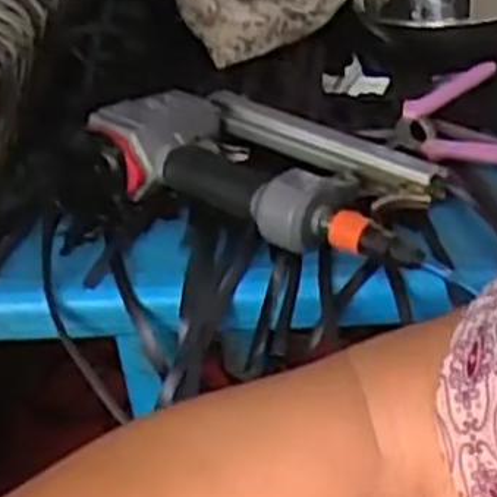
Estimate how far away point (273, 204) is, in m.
0.700
